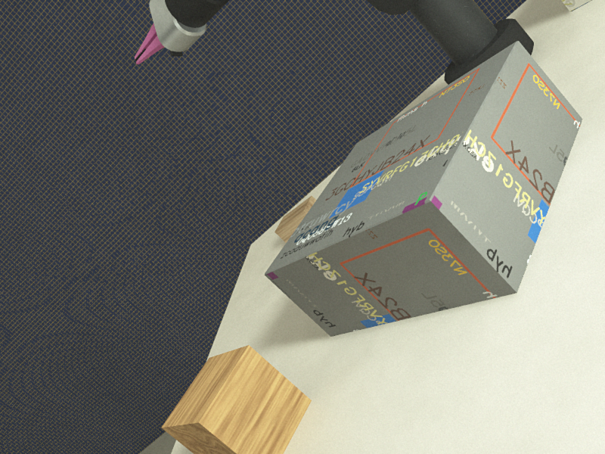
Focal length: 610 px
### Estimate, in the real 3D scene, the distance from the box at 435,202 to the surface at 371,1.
About 34.3 cm, straight-line.

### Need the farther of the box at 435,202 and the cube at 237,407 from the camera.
The cube is the more distant one.

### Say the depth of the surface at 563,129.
About 37.6 cm.

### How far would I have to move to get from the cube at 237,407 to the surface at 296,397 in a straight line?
Just about 4.2 cm.

